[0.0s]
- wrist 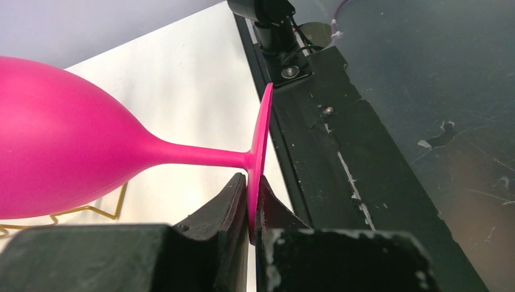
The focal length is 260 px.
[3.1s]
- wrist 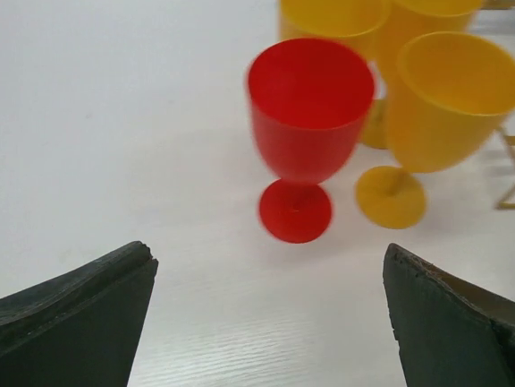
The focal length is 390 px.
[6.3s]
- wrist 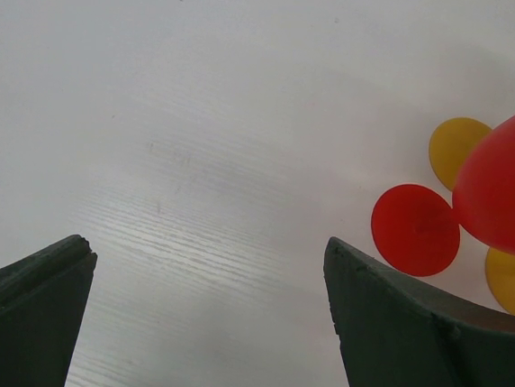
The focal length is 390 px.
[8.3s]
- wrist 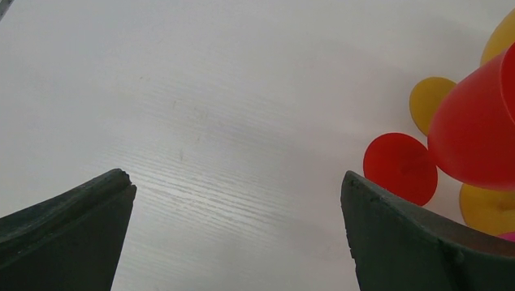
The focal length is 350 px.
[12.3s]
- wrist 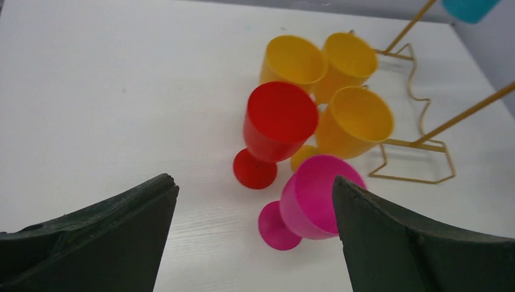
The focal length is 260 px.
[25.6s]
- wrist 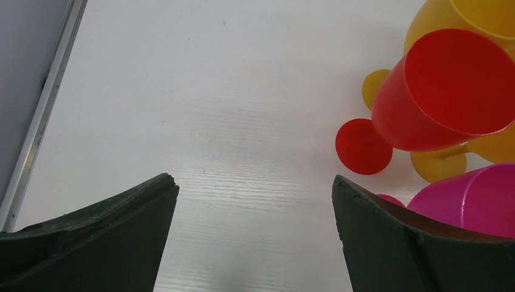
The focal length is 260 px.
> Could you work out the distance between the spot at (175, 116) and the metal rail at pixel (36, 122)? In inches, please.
The direct distance between the spot at (175, 116) and the metal rail at pixel (36, 122) works out to 7.1 in.
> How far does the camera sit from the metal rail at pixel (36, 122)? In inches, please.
The depth at the metal rail at pixel (36, 122) is 13.1 in.
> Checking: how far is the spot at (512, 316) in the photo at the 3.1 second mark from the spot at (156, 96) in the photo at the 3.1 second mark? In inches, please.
The Euclidean distance from the spot at (512, 316) in the photo at the 3.1 second mark to the spot at (156, 96) in the photo at the 3.1 second mark measures 17.6 in.
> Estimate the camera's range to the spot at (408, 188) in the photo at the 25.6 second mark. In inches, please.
The estimated depth of the spot at (408, 188) in the photo at the 25.6 second mark from the camera is 12.9 in.
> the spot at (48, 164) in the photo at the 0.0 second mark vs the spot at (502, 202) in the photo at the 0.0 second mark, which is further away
Comparing the spot at (48, 164) in the photo at the 0.0 second mark with the spot at (502, 202) in the photo at the 0.0 second mark, the object at greater depth is the spot at (502, 202) in the photo at the 0.0 second mark.
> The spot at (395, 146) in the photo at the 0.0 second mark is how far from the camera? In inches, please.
In camera coordinates, the spot at (395, 146) in the photo at the 0.0 second mark has a depth of 13.0 in.
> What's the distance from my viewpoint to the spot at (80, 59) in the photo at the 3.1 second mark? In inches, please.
The distance between the lens and the spot at (80, 59) in the photo at the 3.1 second mark is 19.5 in.
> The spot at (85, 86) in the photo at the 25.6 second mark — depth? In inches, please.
Measured from the camera, the spot at (85, 86) in the photo at the 25.6 second mark is 13.2 in away.
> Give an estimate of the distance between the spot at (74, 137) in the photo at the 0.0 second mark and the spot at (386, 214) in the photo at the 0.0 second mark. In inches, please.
A straight line from the spot at (74, 137) in the photo at the 0.0 second mark to the spot at (386, 214) in the photo at the 0.0 second mark would be 11.6 in long.
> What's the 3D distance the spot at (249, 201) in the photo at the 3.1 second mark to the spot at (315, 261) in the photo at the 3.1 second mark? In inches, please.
A straight line from the spot at (249, 201) in the photo at the 3.1 second mark to the spot at (315, 261) in the photo at the 3.1 second mark would be 3.5 in long.
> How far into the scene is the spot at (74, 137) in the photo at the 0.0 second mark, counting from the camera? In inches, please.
Along the camera's viewing axis, the spot at (74, 137) in the photo at the 0.0 second mark is 4.3 in out.
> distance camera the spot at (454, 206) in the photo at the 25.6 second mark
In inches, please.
The camera is separated from the spot at (454, 206) in the photo at the 25.6 second mark by 6.3 in.
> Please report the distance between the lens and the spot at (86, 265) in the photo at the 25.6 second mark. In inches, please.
The range from the camera to the spot at (86, 265) in the photo at the 25.6 second mark is 3.0 in.
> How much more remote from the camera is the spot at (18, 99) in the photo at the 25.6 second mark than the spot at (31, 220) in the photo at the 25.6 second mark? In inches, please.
Relative to the camera, the spot at (18, 99) in the photo at the 25.6 second mark is deeper than the spot at (31, 220) in the photo at the 25.6 second mark by 2.0 in.
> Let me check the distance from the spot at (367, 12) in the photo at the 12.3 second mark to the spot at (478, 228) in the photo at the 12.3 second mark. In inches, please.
The distance separating the spot at (367, 12) in the photo at the 12.3 second mark and the spot at (478, 228) in the photo at the 12.3 second mark is roughly 23.4 in.
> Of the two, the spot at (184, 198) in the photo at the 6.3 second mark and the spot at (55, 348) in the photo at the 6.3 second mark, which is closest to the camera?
Comparing how far the spot at (184, 198) in the photo at the 6.3 second mark and the spot at (55, 348) in the photo at the 6.3 second mark are from the camera, the nearer is the spot at (55, 348) in the photo at the 6.3 second mark.
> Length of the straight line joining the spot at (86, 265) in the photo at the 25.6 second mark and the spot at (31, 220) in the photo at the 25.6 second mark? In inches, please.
distance from the spot at (86, 265) in the photo at the 25.6 second mark to the spot at (31, 220) in the photo at the 25.6 second mark is roughly 11.9 in
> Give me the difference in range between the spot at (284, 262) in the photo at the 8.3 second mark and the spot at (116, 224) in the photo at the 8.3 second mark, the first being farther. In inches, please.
The range offset of the spot at (284, 262) in the photo at the 8.3 second mark beyond the spot at (116, 224) in the photo at the 8.3 second mark is 6.5 in.
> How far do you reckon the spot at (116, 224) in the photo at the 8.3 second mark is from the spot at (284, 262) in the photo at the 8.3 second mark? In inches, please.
The straight-line distance between the spot at (116, 224) in the photo at the 8.3 second mark and the spot at (284, 262) in the photo at the 8.3 second mark is 7.6 in.
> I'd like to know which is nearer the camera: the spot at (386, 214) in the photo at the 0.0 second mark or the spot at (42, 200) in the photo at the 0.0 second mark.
Of the spot at (386, 214) in the photo at the 0.0 second mark and the spot at (42, 200) in the photo at the 0.0 second mark, the camera is closer to the spot at (42, 200) in the photo at the 0.0 second mark.
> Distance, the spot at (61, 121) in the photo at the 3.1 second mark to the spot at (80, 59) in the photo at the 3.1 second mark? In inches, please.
Straight-line distance, the spot at (61, 121) in the photo at the 3.1 second mark to the spot at (80, 59) in the photo at the 3.1 second mark: 4.0 in.
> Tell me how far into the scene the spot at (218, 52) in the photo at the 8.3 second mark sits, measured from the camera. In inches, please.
Measured from the camera, the spot at (218, 52) in the photo at the 8.3 second mark is 13.3 in away.
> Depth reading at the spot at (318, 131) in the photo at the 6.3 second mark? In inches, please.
The distance between the lens and the spot at (318, 131) in the photo at the 6.3 second mark is 13.0 in.
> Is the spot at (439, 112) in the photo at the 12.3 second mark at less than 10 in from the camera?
No.
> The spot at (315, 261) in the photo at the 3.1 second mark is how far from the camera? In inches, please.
The camera's distance to the spot at (315, 261) in the photo at the 3.1 second mark comes out to 14.1 in.
